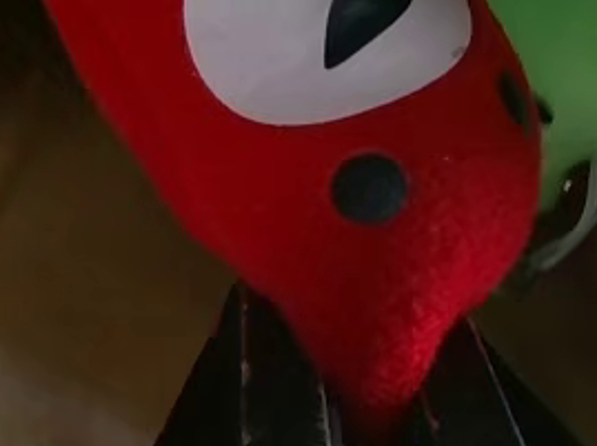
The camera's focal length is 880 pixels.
### Seen from the camera, which is farther off, the red pepper toy at x=294, y=41 or point x=584, y=45?
point x=584, y=45

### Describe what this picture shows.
A close-up shows a bright red, toy-like object with a white patch and black spots just above dark gripper fingers, with something green at the right edge.

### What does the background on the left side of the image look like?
It is a dim, blurry brown area with no clear detail.

### Measure point x=362, y=143 to point x=584, y=23, straight line. Answer in inches. A rough figure will do. Digits only.
3

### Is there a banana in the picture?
No, there is no banana in view.

### Is point x=400, y=9 nearer the camera than point x=584, y=23 is? (Y/N)
Y

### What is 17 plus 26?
43

